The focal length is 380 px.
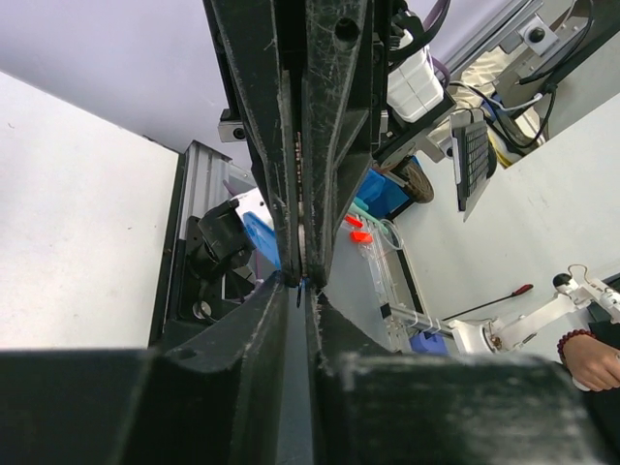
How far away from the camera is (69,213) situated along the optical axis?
53.3 cm

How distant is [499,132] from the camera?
8.099 ft

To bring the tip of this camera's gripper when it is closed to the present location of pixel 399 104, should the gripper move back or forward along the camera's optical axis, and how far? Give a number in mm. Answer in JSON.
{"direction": "forward", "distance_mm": 279}

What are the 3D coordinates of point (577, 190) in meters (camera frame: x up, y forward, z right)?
(0.253, 2.048, 1.468)

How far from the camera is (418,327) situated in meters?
0.95

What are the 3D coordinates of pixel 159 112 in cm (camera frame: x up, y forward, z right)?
(23.9, 73.1, -28.7)

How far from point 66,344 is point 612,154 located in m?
2.49

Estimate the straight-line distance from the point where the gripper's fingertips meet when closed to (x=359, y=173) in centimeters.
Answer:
5.7

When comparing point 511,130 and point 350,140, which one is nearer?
point 350,140

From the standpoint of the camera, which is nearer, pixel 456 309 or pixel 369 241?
pixel 369 241

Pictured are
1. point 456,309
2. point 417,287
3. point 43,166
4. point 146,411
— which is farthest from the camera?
point 417,287

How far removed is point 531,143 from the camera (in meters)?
2.36

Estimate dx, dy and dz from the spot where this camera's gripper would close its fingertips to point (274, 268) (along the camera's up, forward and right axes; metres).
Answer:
(-0.046, 0.601, -0.060)

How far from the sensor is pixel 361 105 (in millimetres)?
159

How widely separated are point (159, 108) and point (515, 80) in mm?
634

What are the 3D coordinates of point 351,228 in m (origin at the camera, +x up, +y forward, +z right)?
(0.023, 1.034, 0.117)

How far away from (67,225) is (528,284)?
87.84 inches

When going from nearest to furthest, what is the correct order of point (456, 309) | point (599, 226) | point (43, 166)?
point (43, 166), point (599, 226), point (456, 309)

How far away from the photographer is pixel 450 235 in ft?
8.39

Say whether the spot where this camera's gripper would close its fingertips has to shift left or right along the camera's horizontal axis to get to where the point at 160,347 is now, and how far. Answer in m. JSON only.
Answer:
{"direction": "left", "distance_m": 0.195}

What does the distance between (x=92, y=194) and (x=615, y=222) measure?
7.443ft

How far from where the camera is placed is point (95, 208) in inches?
22.23

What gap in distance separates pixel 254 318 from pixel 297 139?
0.205 ft

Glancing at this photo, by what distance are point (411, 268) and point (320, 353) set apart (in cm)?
276.4

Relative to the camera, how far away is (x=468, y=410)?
0.100 feet

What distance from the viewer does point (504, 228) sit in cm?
229.7

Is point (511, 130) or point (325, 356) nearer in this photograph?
point (325, 356)
